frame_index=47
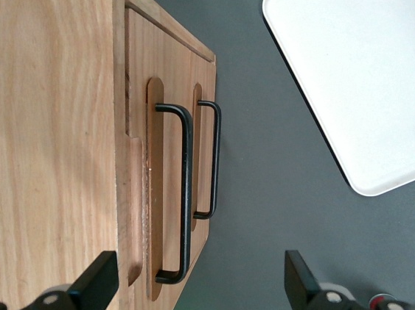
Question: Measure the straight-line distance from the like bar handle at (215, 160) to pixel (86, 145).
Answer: 221mm.

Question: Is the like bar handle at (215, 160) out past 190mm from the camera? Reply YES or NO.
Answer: YES.

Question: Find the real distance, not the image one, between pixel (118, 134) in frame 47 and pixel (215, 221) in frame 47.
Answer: 396mm.

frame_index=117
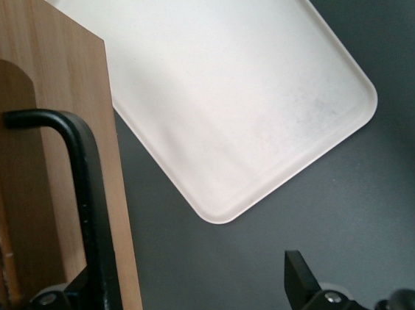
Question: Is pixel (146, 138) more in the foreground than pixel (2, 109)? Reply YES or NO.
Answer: NO.

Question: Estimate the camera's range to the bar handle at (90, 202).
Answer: 113mm.

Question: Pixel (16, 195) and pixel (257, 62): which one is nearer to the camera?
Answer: Pixel (16, 195).

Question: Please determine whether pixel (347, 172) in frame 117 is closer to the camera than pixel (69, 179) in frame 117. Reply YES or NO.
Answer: NO.

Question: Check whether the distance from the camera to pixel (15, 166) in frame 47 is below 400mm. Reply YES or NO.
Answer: YES.

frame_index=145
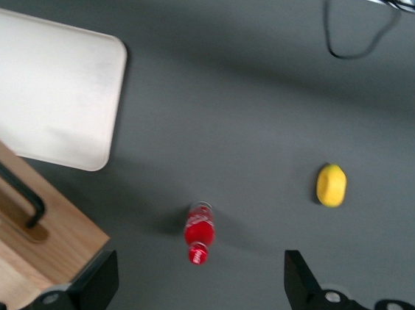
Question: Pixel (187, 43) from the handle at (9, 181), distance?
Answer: 393mm.

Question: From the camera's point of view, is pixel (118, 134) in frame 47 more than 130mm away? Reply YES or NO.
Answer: YES.

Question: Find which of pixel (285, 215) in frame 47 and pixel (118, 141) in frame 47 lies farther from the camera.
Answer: Pixel (285, 215) in frame 47.

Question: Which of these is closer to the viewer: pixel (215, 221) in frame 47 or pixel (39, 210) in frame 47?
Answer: Pixel (39, 210) in frame 47.

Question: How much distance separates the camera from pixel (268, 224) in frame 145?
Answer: 610mm.

